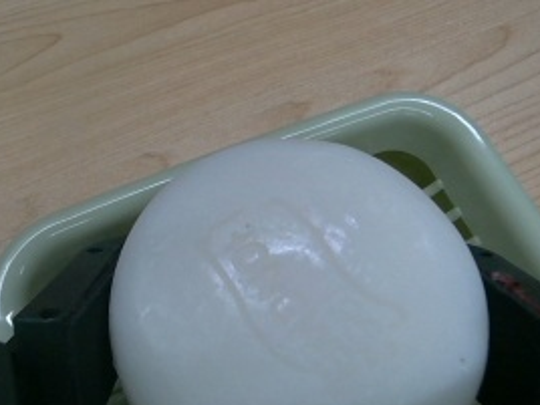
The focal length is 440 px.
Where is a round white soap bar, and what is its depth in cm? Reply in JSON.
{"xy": [297, 311], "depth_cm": 6.6}
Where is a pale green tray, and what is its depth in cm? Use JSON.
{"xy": [408, 125], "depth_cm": 11.1}
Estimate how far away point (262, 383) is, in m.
0.063
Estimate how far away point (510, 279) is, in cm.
7.7
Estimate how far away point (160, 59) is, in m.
0.153
